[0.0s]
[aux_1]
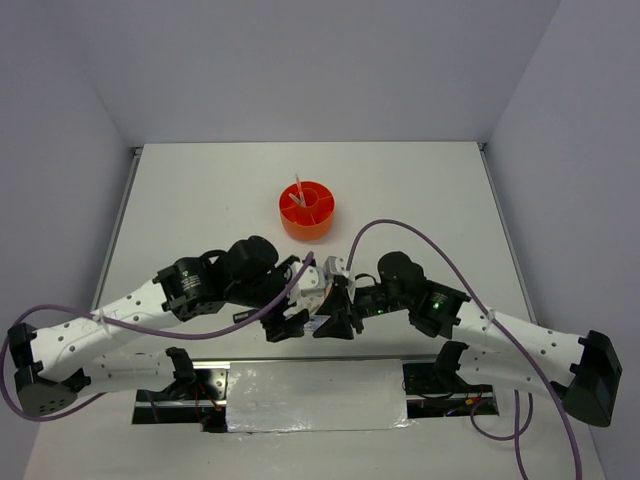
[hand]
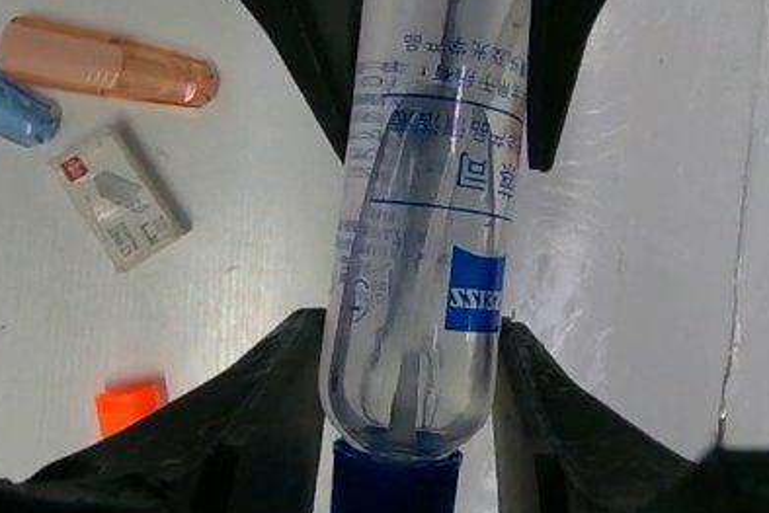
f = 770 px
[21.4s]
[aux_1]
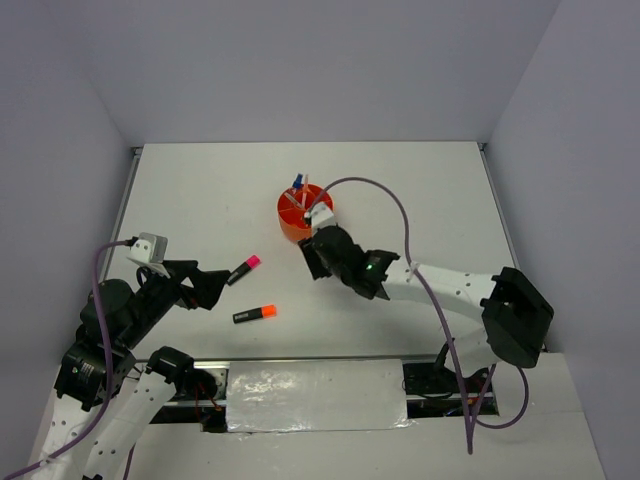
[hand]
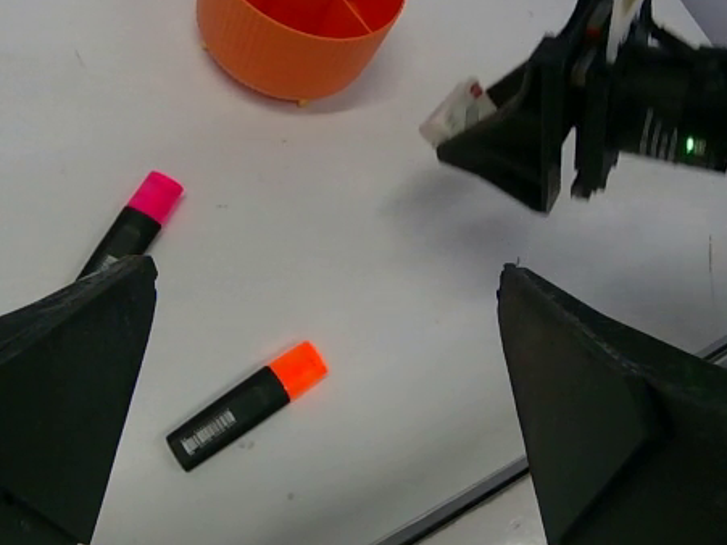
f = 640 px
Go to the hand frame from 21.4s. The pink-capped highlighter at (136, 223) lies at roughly 40.2 centimetres from the camera.
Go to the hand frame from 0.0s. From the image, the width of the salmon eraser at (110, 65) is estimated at 2.6 centimetres.
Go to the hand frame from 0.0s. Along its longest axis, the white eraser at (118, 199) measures 5.4 centimetres.
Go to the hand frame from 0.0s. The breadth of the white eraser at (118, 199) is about 3.4 centimetres.
